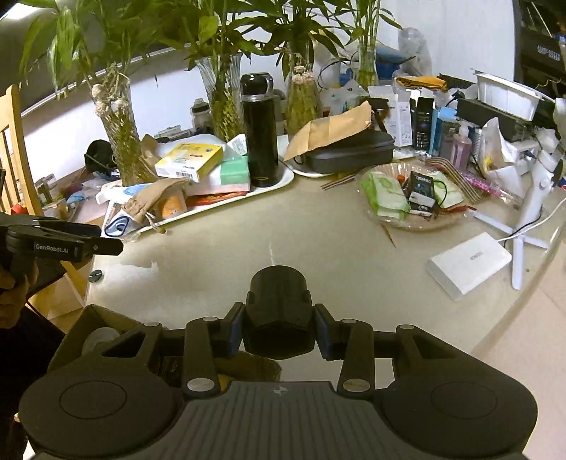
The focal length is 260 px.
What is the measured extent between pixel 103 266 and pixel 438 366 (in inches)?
20.23

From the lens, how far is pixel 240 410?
0.156 feet

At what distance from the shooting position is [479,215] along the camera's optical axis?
1.364 feet

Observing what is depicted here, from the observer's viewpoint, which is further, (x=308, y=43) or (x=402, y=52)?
(x=402, y=52)

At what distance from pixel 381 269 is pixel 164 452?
1.219 ft

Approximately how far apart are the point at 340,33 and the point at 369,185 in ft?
1.952

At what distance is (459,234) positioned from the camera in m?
0.400

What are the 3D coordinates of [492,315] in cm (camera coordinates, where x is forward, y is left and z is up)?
(27.4, -29.7, -9.8)

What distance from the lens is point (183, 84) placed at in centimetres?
90.4

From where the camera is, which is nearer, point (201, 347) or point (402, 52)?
point (201, 347)

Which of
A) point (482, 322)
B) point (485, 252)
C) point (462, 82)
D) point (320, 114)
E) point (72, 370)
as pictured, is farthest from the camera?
point (462, 82)

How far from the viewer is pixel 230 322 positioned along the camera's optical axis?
3.86 inches

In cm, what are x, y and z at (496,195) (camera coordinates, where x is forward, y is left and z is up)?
(44.2, -48.7, 11.3)

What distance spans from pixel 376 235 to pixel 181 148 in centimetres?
43.1

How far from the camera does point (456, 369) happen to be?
0.055 metres

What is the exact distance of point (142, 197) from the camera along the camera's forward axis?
0.448 metres

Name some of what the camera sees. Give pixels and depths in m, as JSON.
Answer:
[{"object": "beige bench", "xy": [318, 248], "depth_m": 0.409}]

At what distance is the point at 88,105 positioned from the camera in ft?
2.520
